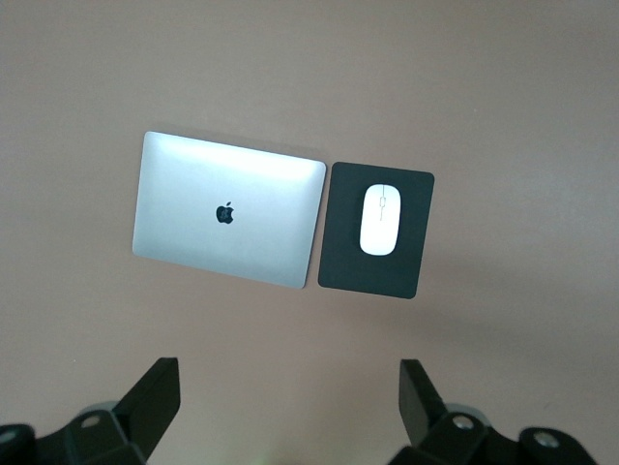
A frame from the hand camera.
<question>Knock the white mouse into the silver laptop: which way does the silver laptop go on camera, right or left?</question>
<answer>Left</answer>
<question>Sorting the white mouse and the silver laptop by pixel x in ascending order, which comes first, the white mouse or the silver laptop?</question>
<answer>The silver laptop</answer>
